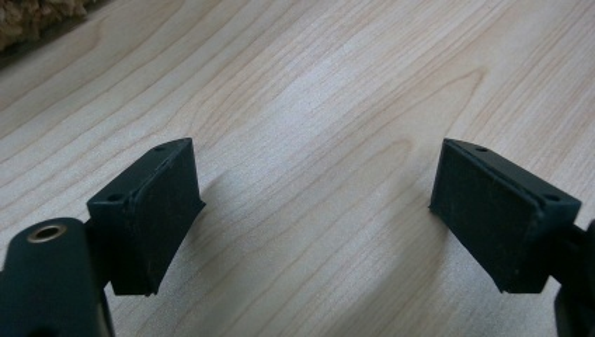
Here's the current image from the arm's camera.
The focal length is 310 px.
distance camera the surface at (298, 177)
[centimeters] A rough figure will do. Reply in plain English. Approximately 11 cm.
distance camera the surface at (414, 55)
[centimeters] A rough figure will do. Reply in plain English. Approximately 13 cm.
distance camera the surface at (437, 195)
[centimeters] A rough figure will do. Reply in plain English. Approximately 10 cm.
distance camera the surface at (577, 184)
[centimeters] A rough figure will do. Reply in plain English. Approximately 11 cm.
